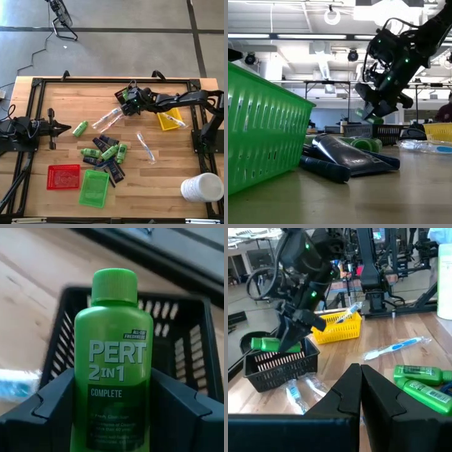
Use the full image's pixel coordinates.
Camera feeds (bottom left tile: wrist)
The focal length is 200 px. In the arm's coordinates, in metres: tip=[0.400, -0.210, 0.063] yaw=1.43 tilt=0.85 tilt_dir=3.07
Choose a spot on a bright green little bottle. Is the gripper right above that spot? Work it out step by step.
Bright green little bottle: at (112, 364)
Spot straight below the gripper: (112, 373)
Error right in the picture ≈ -0.001 m
Error up in the picture ≈ -0.004 m
Picture right, in the arm's axes = (cos(yaw), sin(yaw)) = (cos(1.43), sin(1.43)) = (0.140, 0.990)
Picture up, in the arm's axes = (-sin(yaw), cos(yaw)) = (-0.990, 0.140)
Move = error right × picture right + error up × picture up = -0.001 × (0.140, 0.990) + (-0.004) × (-0.990, 0.140) = (0.004, -0.002) m
New position = tip + move = (0.400, -0.210) + (0.004, -0.002) = (0.404, -0.212) m
Length of the move = √(0.004² + (-0.002)²) = 0.004 m
Lined up (within 0.02 m)? 0.004 < 0.02, so yes
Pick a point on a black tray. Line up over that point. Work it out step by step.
Black tray: at (183, 347)
Spot straight below the gripper: (112, 373)
Error right in the picture ≈ 0.059 m
Error up in the picture ≈ 0.038 m
Picture right, in the arm's axes = (cos(yaw), sin(yaw)) = (cos(1.43), sin(1.43)) = (0.140, 0.990)
Picture up, in the arm's axes = (-sin(yaw), cos(yaw)) = (-0.990, 0.140)
Move = error right × picture right + error up × picture up = 0.059 × (0.140, 0.990) + 0.038 × (-0.990, 0.140) = (-0.029, 0.064) m
New position = tip + move = (0.400, -0.210) + (-0.029, 0.064) = (0.371, -0.146) m
Length of the move = √((-0.029)² + 0.064²) = 0.070 m
Lined up before moving (within 0.02 m)? 0.070 ≥ 0.02, so no
